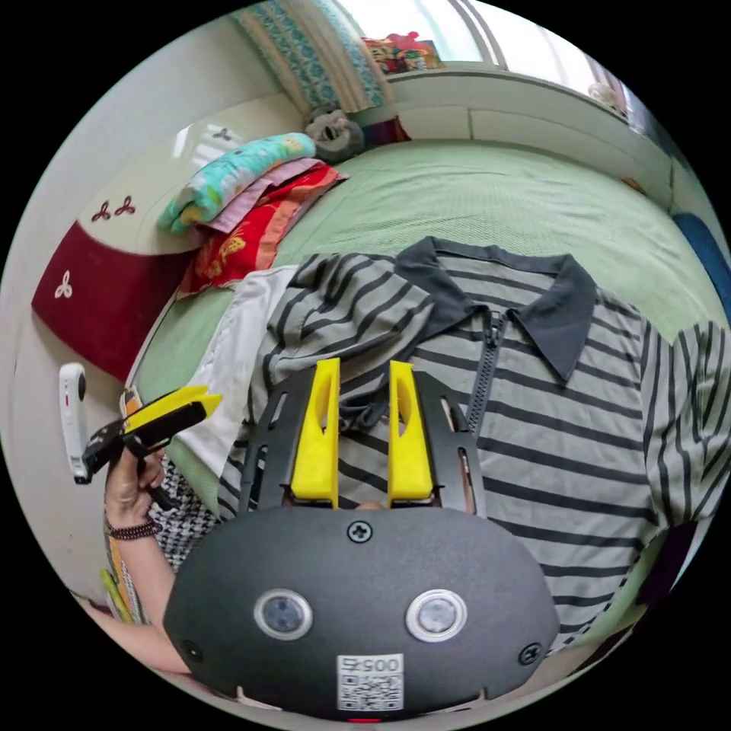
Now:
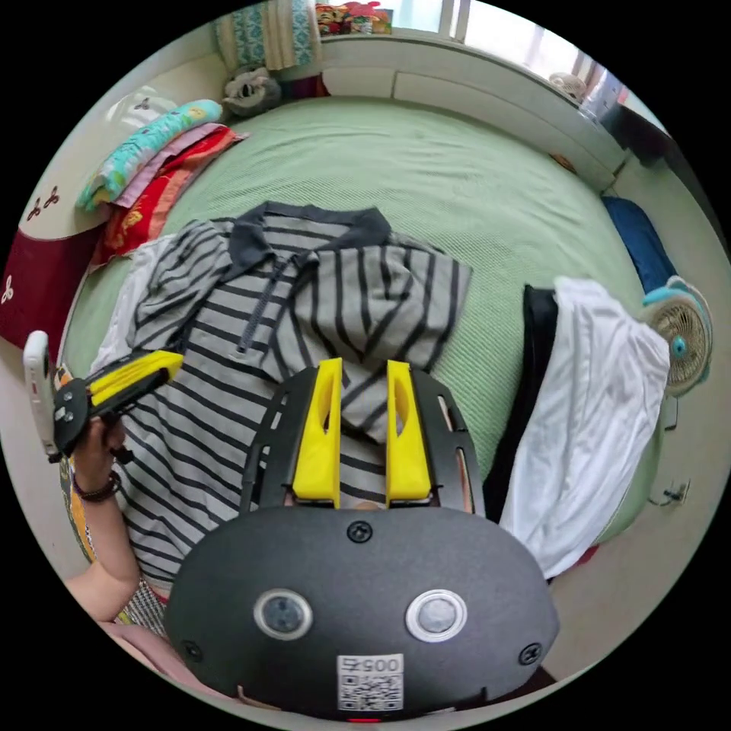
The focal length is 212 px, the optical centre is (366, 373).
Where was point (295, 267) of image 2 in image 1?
[514, 324]
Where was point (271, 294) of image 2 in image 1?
[492, 360]
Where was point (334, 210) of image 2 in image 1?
[521, 254]
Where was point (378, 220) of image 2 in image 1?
[578, 271]
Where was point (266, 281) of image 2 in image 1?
[480, 341]
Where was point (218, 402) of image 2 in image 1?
hidden
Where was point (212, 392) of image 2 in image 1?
hidden
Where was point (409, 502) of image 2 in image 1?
on the gripper
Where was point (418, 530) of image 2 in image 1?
on the gripper
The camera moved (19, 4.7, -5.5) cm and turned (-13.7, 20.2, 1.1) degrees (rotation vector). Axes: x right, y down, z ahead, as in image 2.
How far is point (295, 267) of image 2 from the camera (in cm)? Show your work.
In image 1: (514, 324)
Lens distortion: too large to triangulate
Depth: about 28.0 cm
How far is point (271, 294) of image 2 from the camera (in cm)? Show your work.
In image 1: (492, 360)
Lens distortion: too large to triangulate
Depth: about 27.4 cm
